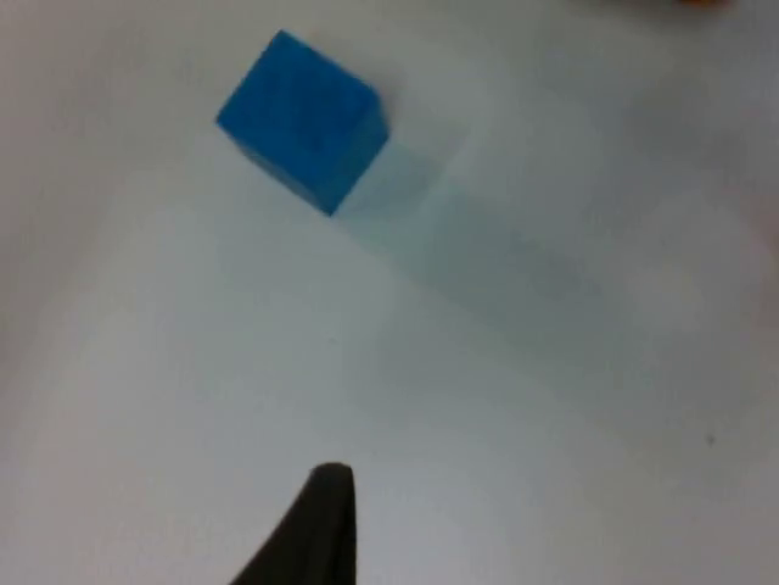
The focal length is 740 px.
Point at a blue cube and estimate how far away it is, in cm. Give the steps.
Position in the image: (304, 121)
Edges: (245, 78), (376, 171)
Size in pixels = sqrt((376 - 245)^2 + (171 - 78)^2) = 161 px
Physical size ≈ 7.2 cm
Distance from the camera = focal length * physical size / size in pixels = 740 * 7.2 / 161 = 33.1 cm
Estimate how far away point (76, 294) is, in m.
0.347
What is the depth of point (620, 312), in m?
0.326
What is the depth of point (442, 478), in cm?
32.2
